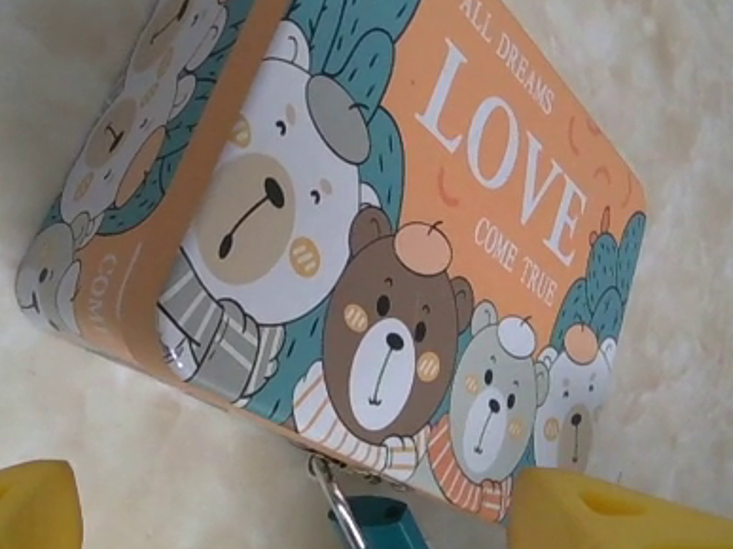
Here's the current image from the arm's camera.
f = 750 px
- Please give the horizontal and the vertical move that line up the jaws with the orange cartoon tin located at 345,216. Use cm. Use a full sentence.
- The sideways and vertical offset from the gripper's axis to the orange cartoon tin located at 345,216 is 1.1 cm to the right and 0.3 cm up.
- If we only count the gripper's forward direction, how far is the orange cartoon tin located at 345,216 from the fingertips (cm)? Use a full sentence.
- In the gripper's forward direction, the gap from the tips to the orange cartoon tin located at 345,216 measures 8.0 cm.
